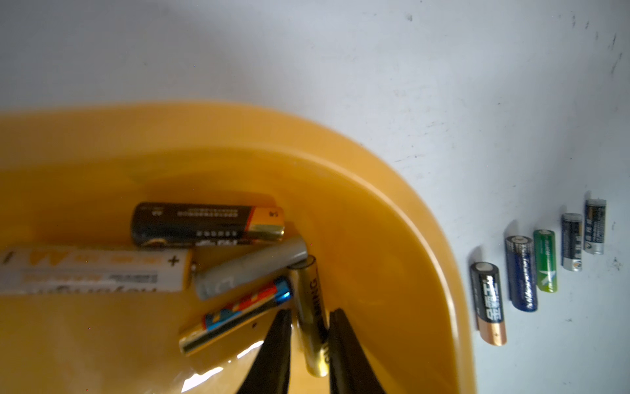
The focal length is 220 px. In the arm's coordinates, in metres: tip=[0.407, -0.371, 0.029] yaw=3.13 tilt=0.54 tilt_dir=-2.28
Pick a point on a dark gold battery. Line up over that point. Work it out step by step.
Dark gold battery: at (303, 271)
Spot straight below the gripper: (312, 318)
Error right in the picture ≈ -0.005 m
Error up in the picture ≈ 0.021 m
Picture right, in the arm's axes = (cos(yaw), sin(yaw)) = (cos(3.13), sin(3.13)) = (-1.000, 0.012)
Picture up, in the arm's axes = (-sin(yaw), cos(yaw)) = (-0.012, -1.000)
Move = error right × picture right + error up × picture up = -0.005 × (-1.000, 0.012) + 0.021 × (-0.012, -1.000) = (0.005, -0.021) m
New position = tip + move = (0.407, -0.371) + (0.005, -0.021) = (0.412, -0.392) m
Length of the move = √(0.005² + (-0.021)²) = 0.022 m
Lined up already (within 0.02 m)? 0.022 ≥ 0.02, so no
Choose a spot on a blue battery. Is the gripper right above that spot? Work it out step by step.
Blue battery: at (519, 245)
Spot straight below the gripper: (312, 318)
Error right in the picture ≈ 0.146 m
Error up in the picture ≈ 0.014 m
Picture right, in the arm's axes = (cos(yaw), sin(yaw)) = (cos(3.13), sin(3.13)) = (-1.000, 0.012)
Picture up, in the arm's axes = (-sin(yaw), cos(yaw)) = (-0.012, -1.000)
Move = error right × picture right + error up × picture up = 0.146 × (-1.000, 0.012) + 0.014 × (-0.012, -1.000) = (-0.146, -0.012) m
New position = tip + move = (0.407, -0.371) + (-0.146, -0.012) = (0.261, -0.383) m
Length of the move = √((-0.146)² + (-0.012)²) = 0.146 m
Lined up (within 0.02 m)? 0.146 ≥ 0.02, so no
